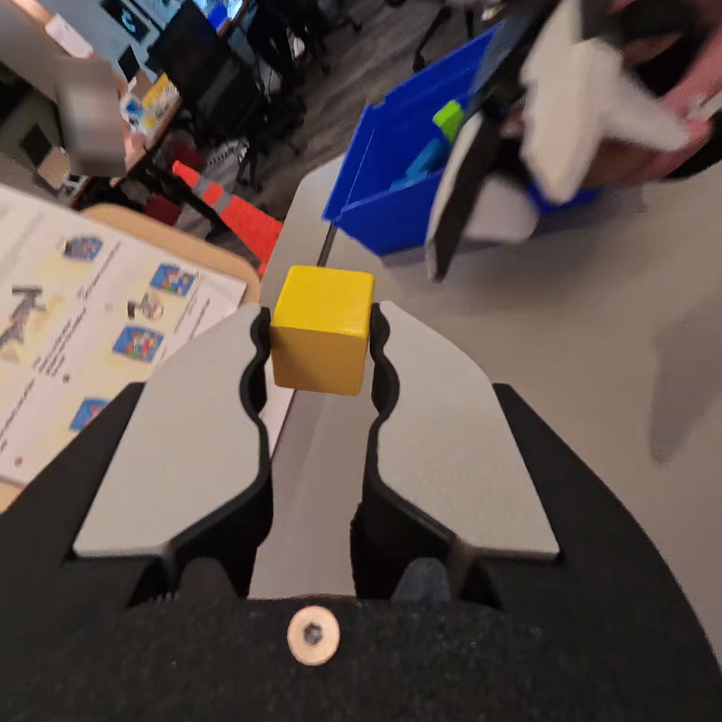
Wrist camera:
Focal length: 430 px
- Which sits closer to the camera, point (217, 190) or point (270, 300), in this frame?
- Point (270, 300).
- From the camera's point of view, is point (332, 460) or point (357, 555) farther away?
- Point (332, 460).
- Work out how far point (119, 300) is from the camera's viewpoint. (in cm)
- 44.8cm.
